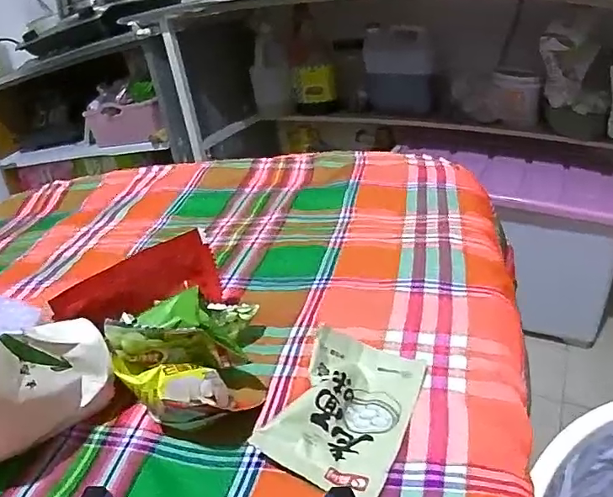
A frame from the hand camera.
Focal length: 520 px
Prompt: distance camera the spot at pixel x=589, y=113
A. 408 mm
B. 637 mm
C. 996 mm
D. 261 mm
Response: C

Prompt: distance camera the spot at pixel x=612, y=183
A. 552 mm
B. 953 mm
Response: B

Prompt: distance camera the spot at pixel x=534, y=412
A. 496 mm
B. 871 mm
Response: B

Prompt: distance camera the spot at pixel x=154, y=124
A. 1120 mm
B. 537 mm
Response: A

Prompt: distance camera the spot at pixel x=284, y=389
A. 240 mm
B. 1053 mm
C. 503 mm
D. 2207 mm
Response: A

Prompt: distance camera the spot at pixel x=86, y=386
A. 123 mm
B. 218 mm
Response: B

